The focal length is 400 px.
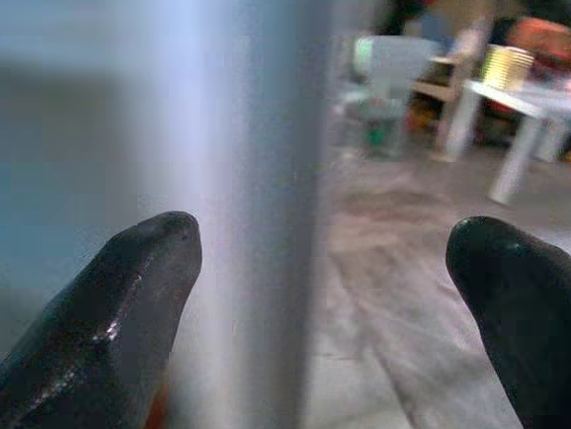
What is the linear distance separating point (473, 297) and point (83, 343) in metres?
0.079

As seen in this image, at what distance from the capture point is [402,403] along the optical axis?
3.045 feet

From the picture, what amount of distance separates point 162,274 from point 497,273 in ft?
0.219

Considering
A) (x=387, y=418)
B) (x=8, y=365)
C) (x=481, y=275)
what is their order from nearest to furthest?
1. (x=8, y=365)
2. (x=481, y=275)
3. (x=387, y=418)

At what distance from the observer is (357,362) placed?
1.012m

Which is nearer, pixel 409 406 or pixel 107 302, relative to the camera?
pixel 107 302

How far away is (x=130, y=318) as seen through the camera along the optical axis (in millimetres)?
65

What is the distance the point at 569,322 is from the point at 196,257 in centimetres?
8.1

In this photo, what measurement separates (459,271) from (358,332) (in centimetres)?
105.1

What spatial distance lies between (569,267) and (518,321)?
0.044 ft

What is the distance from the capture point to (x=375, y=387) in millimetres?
957

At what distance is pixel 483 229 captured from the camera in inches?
3.49

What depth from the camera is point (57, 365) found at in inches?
2.30

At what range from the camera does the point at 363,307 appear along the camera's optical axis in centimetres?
116.9

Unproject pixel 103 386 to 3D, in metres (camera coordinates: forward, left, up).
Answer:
(0.061, 0.027, -0.026)

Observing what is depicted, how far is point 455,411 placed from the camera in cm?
91.8

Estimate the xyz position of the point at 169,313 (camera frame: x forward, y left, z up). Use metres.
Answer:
(0.083, 0.024, -0.020)

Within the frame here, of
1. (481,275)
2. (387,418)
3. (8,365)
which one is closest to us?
(8,365)

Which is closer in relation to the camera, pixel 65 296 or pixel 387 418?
pixel 65 296

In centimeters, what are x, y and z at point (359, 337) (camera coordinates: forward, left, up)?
(107.7, -19.8, -32.9)

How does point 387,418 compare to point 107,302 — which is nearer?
point 107,302

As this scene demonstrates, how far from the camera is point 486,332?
3.42 inches

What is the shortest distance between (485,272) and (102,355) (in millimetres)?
75
